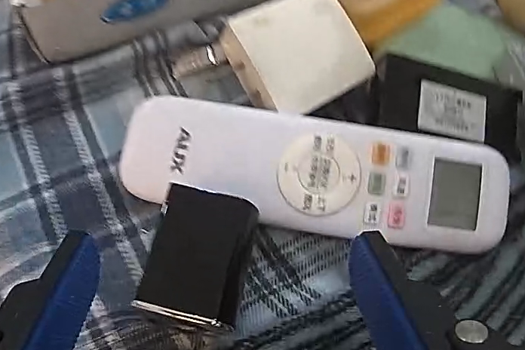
Going by the photo, to move the small black block at [199, 261] to where the white remote control at [316, 174] is, would you go right or left?
Answer: right
For reaching the black labelled box at [448, 102], does the small black block at [199, 261] go up or down in the picture?
Answer: up
In the wrist camera's frame, what's the left/right, up/down and forward/back translation from the small black block at [199, 261] to the pale green card at [452, 42]? I need it in centimetres.
Answer: right 11.7; up 7.8; forward 7.2
Toward which side of the image, left or right, must the black labelled box at [448, 102] move to be horizontally centred?
Answer: left
With respect to the image's vertical axis, is the white remote control at [316, 174] displaced down or up from the pale green card at [452, 42]?
Answer: down
Which way, left or right, should the white adapter at [301, 50] be dragged across the image to reach the pale green card at [452, 42]?
Answer: right
